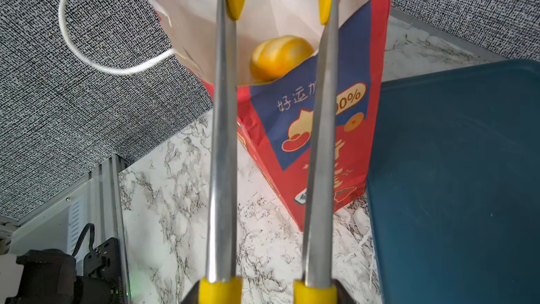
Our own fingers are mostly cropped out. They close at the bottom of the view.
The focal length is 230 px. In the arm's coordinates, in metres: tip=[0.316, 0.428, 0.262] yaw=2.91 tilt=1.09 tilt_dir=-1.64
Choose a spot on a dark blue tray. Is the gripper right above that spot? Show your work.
Dark blue tray: pixel (487, 180)
Spot straight below the gripper: (269, 295)
Error right in the image ≈ 0.225 m
Error up in the image ≈ 0.143 m
Image right, in the arm's axes = (cos(yaw), sin(yaw)) = (cos(2.91), sin(2.91)) = (-0.973, 0.230)
Image up, in the arm's axes = (-sin(yaw), cos(yaw)) = (-0.230, -0.973)
Move = error right · image right + error up · image up = 0.225 · (-0.973, 0.230) + 0.143 · (-0.230, -0.973) = (-0.252, -0.087) m
Target = tip + move = (0.316, 0.428) + (-0.252, -0.087) = (0.064, 0.341) m
Distance to move = √((-0.252)² + (-0.087)²) = 0.267 m
Lined up (within 0.02 m)? 0.267 ≥ 0.02, so no
